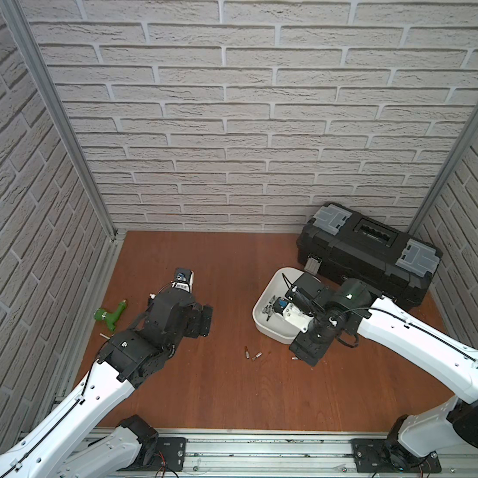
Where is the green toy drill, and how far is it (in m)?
(111, 318), 0.971 m
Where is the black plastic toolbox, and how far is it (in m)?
(405, 266), 0.901 m
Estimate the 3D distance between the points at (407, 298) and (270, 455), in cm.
56.8
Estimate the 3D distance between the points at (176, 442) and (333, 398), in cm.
41.8
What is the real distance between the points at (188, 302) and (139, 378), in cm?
14.3
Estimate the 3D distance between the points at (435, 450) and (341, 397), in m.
0.280
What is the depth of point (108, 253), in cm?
122.0
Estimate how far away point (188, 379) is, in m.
0.875
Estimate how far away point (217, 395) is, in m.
0.847
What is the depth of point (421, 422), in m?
0.586
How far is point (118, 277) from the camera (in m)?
1.098
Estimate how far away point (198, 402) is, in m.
0.835
